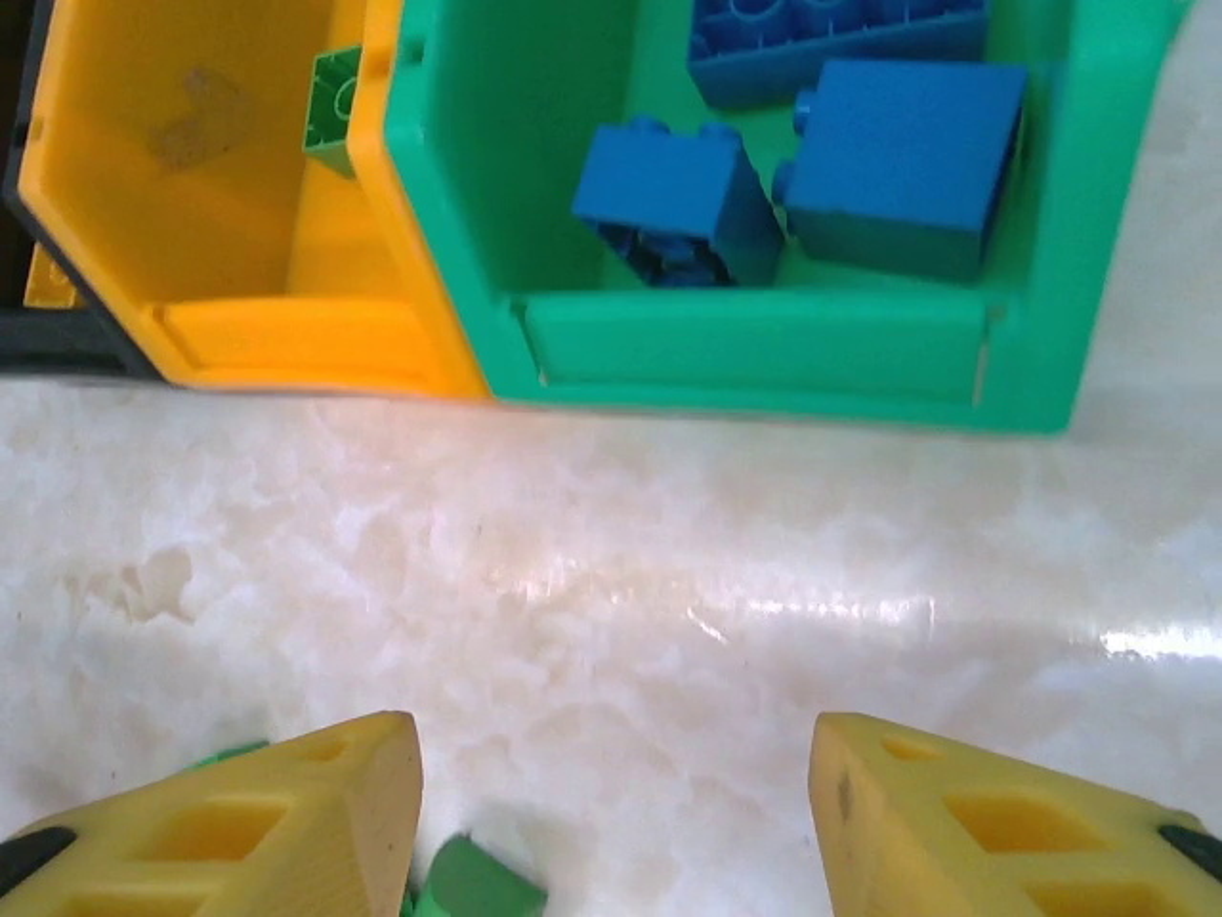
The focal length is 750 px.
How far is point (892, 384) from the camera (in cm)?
13.9
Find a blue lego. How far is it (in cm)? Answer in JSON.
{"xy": [680, 209], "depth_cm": 14.4}
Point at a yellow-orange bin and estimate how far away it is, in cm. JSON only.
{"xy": [256, 268], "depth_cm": 24.5}
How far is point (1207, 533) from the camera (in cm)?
14.5
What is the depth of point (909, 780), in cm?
7.2
